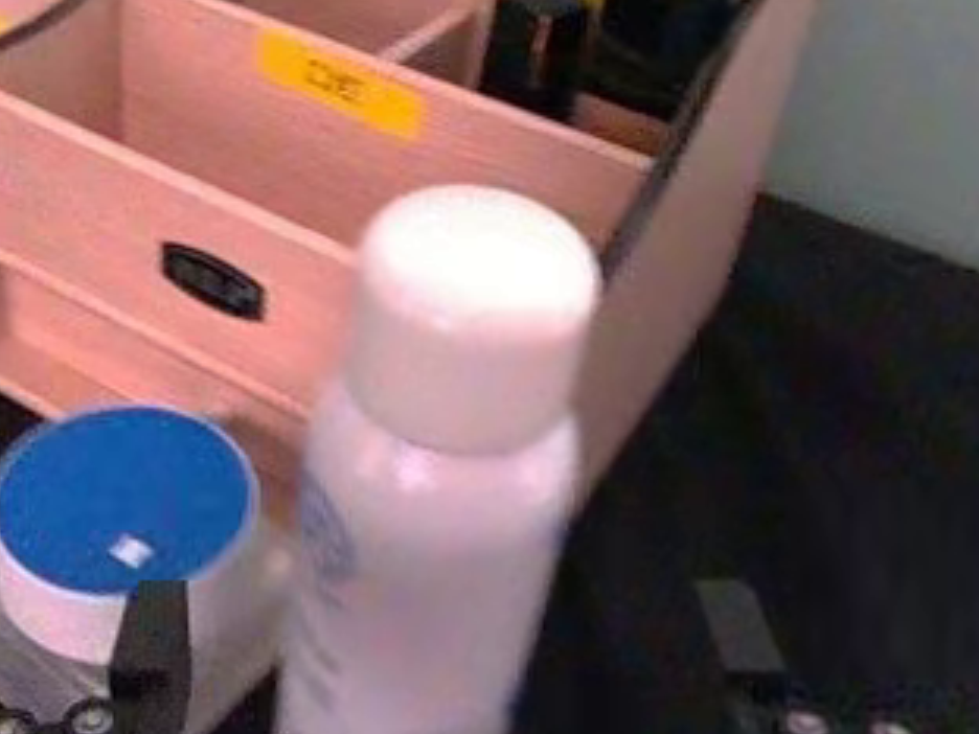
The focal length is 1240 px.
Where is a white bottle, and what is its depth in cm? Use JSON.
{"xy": [440, 446], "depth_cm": 17.9}
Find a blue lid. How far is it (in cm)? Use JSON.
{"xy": [114, 497], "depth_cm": 24.9}
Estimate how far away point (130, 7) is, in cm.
34.6
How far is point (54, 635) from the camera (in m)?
0.23
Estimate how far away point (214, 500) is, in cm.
25.0
